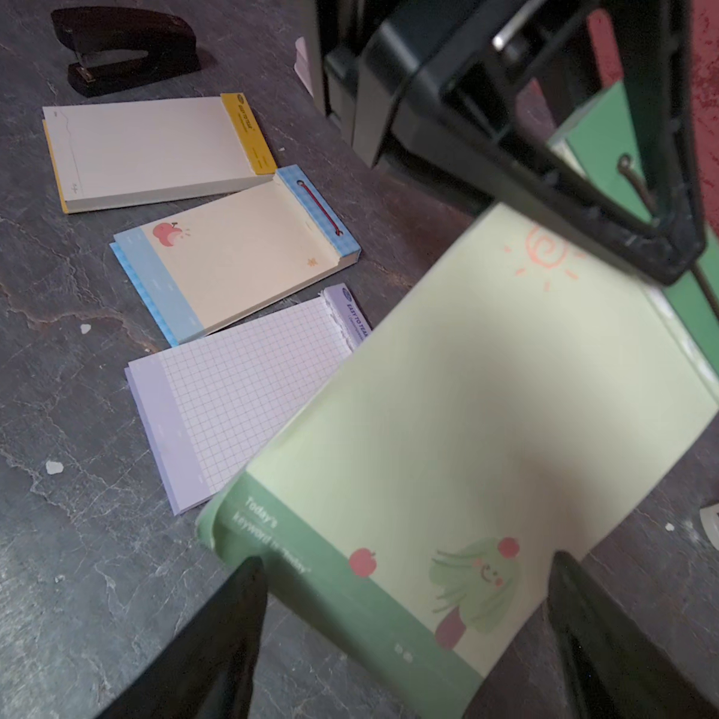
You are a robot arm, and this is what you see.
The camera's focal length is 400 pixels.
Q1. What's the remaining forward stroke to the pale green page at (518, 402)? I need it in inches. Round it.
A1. 1 inch.

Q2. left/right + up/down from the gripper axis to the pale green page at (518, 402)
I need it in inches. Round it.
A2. You'd move 1 inch right and 1 inch up.

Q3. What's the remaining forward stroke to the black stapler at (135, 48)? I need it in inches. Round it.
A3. 13 inches.

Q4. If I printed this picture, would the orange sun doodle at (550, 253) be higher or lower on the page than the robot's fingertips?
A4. In the picture, the orange sun doodle at (550, 253) appears higher than the robot's fingertips.

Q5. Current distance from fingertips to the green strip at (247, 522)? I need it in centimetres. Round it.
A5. 4 centimetres.

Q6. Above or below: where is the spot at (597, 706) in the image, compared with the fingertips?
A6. The spot at (597, 706) appears below the fingertips in the image.

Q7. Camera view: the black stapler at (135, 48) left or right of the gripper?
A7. Left.

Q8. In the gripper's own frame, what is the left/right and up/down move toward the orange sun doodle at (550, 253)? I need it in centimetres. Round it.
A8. Go 4 centimetres right and 6 centimetres up.

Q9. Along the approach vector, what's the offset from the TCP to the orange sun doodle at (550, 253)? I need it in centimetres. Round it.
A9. 4 centimetres.

